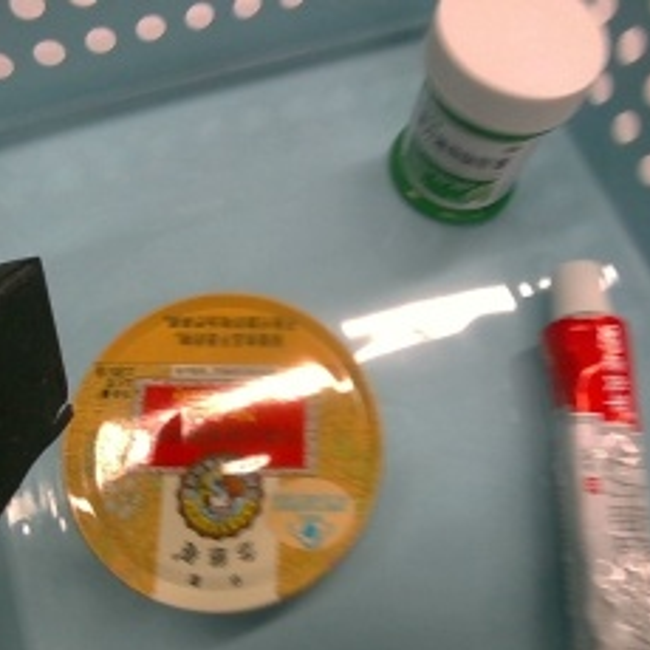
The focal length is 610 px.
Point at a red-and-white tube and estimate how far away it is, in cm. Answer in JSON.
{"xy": [614, 583], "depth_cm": 13.0}
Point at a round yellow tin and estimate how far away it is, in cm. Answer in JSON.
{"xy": [224, 436], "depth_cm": 13.2}
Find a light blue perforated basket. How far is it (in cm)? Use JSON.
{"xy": [145, 139], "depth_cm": 18.6}
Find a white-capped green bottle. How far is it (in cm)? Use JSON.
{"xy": [515, 49], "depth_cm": 13.6}
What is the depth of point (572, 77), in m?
0.135
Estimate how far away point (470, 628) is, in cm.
14.4
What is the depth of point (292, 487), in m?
0.129
